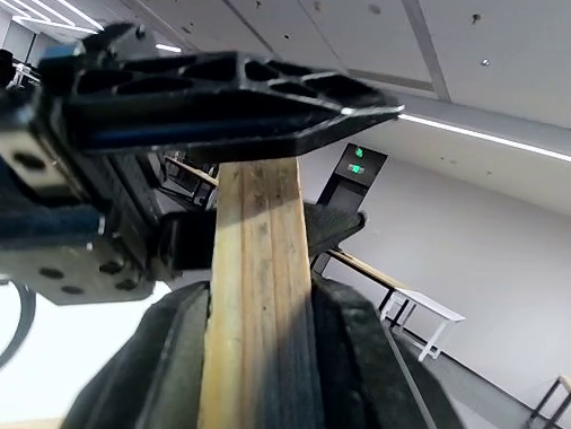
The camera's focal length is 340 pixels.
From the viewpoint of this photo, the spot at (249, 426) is 69 millimeters away.
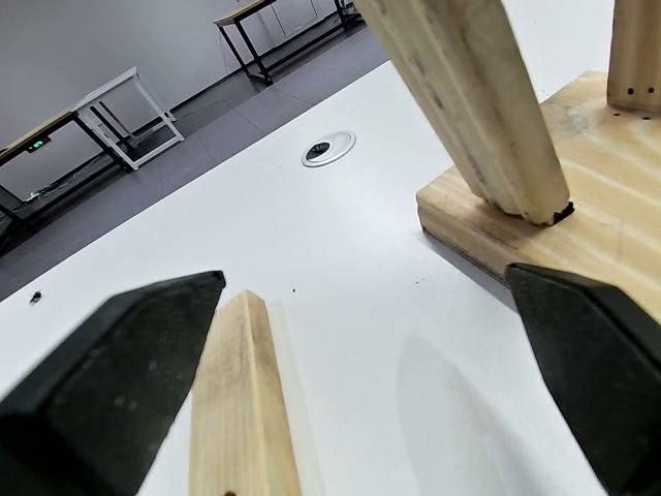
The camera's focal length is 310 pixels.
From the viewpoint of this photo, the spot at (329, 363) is 167 millimeters away.
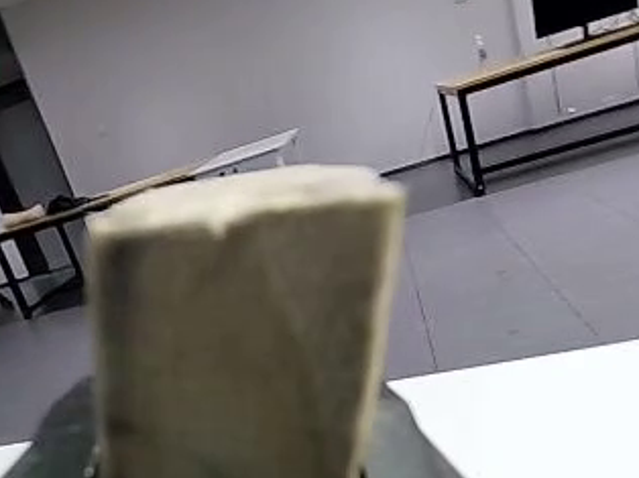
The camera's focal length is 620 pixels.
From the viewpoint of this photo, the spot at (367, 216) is 56 millimeters away.
